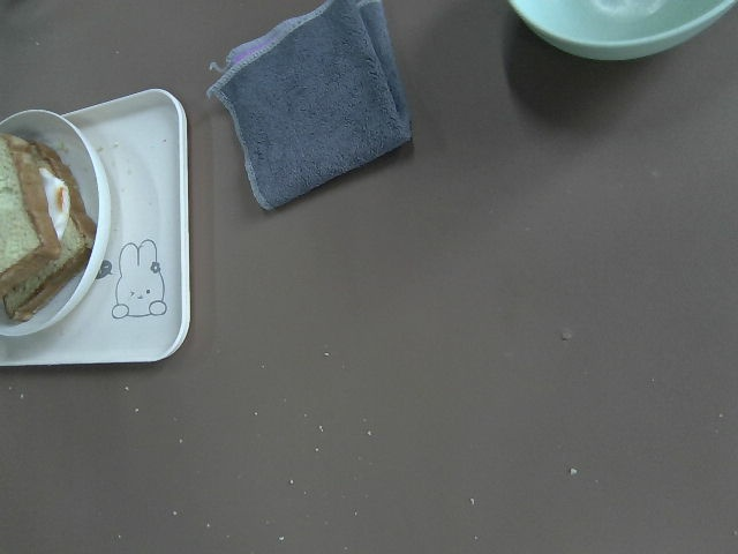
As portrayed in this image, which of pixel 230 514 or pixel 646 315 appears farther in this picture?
pixel 230 514

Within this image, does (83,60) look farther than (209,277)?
Yes

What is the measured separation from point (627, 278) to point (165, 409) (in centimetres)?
34.7

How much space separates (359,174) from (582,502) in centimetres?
24.5

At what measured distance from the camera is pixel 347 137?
36.2 centimetres

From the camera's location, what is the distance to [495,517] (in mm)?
318

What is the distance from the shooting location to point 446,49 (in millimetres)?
352

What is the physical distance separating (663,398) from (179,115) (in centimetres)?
39.1

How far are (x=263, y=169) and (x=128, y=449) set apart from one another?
25.4cm

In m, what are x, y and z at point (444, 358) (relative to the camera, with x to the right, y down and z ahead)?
(0.047, 0.052, 0.337)

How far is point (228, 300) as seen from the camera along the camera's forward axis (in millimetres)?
406

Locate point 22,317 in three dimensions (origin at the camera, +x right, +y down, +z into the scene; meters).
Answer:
(-0.313, 0.038, 0.478)

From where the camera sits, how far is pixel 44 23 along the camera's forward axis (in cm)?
51.7

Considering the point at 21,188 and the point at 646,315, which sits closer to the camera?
the point at 646,315

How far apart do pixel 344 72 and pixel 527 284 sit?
0.624 ft

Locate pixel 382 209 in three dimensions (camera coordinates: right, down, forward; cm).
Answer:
(0.8, -4.5, 36.1)

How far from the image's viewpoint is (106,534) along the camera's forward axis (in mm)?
438

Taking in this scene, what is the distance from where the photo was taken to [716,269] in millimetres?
283

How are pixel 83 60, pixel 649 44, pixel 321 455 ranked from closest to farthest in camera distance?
pixel 649 44
pixel 321 455
pixel 83 60

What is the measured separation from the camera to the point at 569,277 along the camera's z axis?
312mm

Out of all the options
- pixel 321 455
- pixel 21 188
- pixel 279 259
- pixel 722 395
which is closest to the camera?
pixel 722 395

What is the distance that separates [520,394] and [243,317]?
0.20 metres

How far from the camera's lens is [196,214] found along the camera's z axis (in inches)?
16.73
